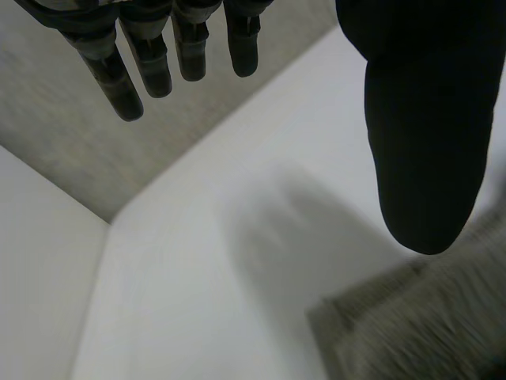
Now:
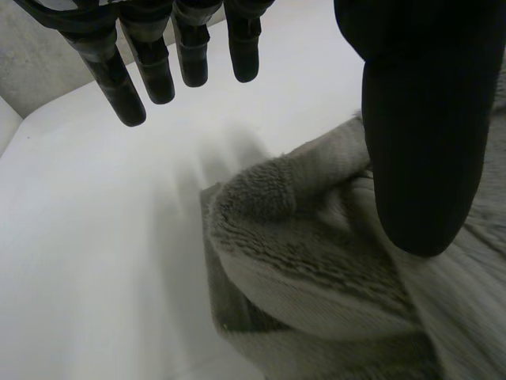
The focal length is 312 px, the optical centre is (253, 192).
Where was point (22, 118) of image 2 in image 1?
[108, 223]
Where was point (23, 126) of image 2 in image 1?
[111, 232]
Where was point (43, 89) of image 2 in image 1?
[121, 194]
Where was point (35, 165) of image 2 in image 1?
[128, 278]
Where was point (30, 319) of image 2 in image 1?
out of view
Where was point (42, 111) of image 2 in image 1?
[123, 214]
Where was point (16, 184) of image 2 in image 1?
[116, 302]
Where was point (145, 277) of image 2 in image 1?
out of view
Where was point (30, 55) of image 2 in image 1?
[107, 168]
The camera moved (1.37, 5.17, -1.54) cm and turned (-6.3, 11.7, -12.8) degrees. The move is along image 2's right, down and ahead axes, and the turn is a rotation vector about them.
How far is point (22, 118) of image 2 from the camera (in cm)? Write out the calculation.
In image 1: (108, 223)
Lens distortion: small
With the camera's turn undone = (108, 223) rotated by (6.3, -11.7, 12.8) degrees = (22, 146)
Parallax in y = 146 − 118 = 28 px
Pixels from centre = 146 − 192 = -46 px
Depth = (focal length × move down − pixels from centre × move ahead) ÷ parallax = (312 × 5.17 − (-46) × (-1.54)) ÷ 28 = (1613.04 − 70.84) ÷ 28 = 1542.2 ÷ 28 = 55.1 cm
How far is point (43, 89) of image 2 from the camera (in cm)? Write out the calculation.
In image 1: (121, 194)
Lens distortion: small
With the camera's turn undone = (121, 194) rotated by (6.3, -11.7, 12.8) degrees = (43, 117)
Parallax in y = 117 − 89 = 28 px
Pixels from centre = 117 − 192 = -75 px
Depth = (focal length × move down − pixels from centre × move ahead) ÷ parallax = (312 × 5.17 − (-75) × (-1.54)) ÷ 28 = (1613.04 − 115.5) ÷ 28 = 1497.54 ÷ 28 = 53.5 cm
